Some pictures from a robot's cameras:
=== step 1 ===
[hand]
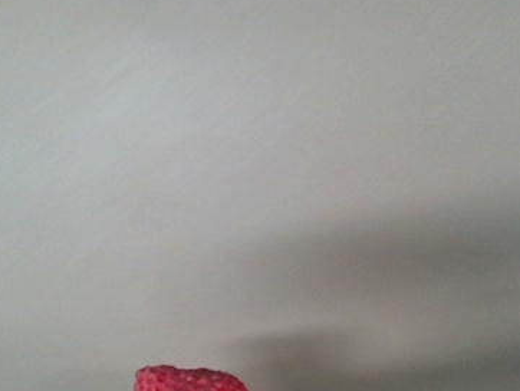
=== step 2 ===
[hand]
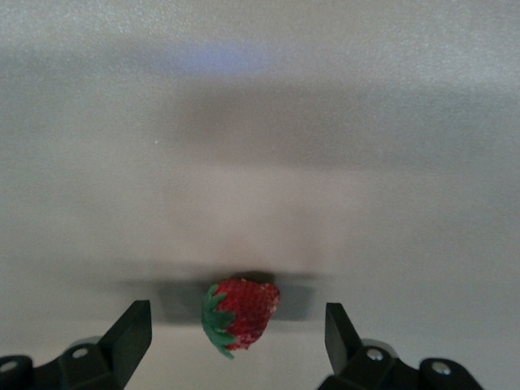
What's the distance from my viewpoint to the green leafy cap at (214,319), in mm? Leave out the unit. 130
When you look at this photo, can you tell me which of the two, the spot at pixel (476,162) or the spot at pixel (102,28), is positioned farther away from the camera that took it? spot at pixel (476,162)
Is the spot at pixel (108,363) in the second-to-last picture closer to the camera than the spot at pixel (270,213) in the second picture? No.
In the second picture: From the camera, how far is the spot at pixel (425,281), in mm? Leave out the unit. 155
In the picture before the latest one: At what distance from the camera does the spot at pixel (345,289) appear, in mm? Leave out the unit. 213
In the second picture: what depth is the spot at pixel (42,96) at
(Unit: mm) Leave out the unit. 118
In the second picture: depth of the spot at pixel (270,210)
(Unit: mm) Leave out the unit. 138
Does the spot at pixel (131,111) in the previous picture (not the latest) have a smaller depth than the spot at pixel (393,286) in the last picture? No.
